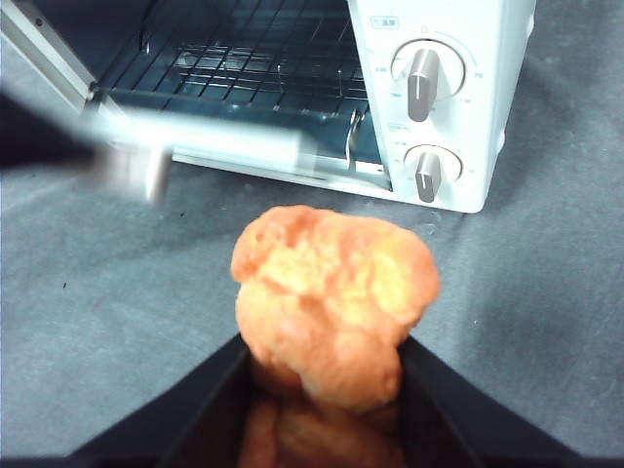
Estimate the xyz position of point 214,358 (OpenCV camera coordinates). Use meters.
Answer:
(-0.024, 0.029, 0.100)

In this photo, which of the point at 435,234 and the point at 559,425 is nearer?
the point at 559,425

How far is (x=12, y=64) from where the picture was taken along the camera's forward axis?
26.45 inches

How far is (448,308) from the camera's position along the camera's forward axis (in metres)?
0.312

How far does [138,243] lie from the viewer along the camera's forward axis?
1.372ft

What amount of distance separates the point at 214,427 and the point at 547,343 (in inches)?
10.31

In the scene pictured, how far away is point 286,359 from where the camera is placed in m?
0.088

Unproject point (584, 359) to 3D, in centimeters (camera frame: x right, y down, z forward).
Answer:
(16.5, 7.9, 27.5)

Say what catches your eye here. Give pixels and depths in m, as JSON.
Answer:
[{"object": "bread", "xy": [331, 284], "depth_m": 0.093}, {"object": "oven", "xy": [468, 97], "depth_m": 0.224}]

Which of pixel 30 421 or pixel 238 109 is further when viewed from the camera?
pixel 238 109

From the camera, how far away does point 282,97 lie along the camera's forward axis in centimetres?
43.9

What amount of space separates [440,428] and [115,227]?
1.387 feet

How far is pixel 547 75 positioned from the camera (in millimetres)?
395

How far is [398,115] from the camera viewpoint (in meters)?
0.255

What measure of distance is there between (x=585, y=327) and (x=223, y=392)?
27.4cm

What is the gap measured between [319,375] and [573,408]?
24.7 cm

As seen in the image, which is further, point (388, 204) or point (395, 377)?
point (388, 204)

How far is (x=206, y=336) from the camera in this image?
1.149ft
